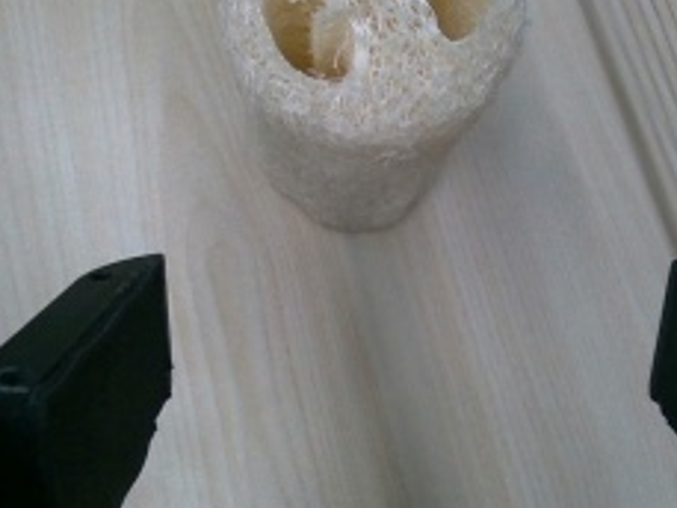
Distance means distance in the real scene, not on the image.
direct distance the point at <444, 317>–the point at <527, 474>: 51 mm
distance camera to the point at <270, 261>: 198 mm
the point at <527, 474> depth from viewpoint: 187 mm
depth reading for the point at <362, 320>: 195 mm
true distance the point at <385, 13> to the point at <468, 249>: 90 mm
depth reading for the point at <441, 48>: 127 mm
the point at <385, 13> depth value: 127 mm
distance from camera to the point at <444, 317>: 195 mm
